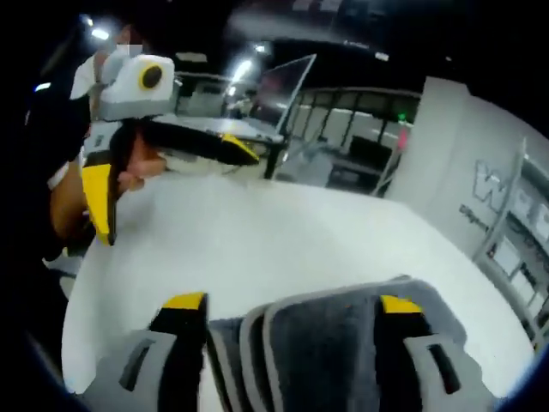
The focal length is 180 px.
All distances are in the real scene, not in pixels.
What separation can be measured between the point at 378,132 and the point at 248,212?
12.760 feet

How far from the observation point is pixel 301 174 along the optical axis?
2.403 meters

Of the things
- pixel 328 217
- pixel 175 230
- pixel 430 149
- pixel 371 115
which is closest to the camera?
pixel 175 230

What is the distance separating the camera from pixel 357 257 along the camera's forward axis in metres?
0.314

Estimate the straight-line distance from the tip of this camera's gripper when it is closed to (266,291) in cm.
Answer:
8.7

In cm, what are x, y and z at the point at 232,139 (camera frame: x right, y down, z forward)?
(-6.0, -8.4, 18.8)

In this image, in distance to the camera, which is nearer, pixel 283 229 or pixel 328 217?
pixel 283 229

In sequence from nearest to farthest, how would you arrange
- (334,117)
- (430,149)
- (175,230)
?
(175,230) < (430,149) < (334,117)

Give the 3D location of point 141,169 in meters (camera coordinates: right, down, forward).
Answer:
(-0.152, -0.047, 0.145)

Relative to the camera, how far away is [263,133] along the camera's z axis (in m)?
0.444

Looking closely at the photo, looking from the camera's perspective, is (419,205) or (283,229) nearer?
(283,229)

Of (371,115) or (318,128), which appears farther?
(318,128)

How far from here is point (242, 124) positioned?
560 millimetres

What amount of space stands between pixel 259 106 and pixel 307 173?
70.74 inches

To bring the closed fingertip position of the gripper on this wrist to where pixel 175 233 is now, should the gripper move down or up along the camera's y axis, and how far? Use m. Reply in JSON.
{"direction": "up", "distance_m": 0.028}

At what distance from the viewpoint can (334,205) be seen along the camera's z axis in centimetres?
51.0

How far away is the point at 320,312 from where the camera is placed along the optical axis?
16.5 centimetres

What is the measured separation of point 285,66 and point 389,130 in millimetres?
3499

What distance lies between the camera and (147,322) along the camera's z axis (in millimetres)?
113

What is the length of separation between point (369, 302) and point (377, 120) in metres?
4.104

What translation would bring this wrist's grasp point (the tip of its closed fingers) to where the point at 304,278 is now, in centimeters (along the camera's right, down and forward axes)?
(1.4, 3.1, 10.8)

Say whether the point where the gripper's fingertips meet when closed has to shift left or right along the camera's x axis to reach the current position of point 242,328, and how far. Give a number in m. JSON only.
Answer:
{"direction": "left", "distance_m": 0.048}

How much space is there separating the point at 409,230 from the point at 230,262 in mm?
600

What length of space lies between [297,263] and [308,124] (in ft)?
18.353

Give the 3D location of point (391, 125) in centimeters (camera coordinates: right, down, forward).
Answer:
(212.8, -177.7, 290.3)

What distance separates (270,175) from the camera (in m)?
0.677

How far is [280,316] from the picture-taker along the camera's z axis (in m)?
0.149
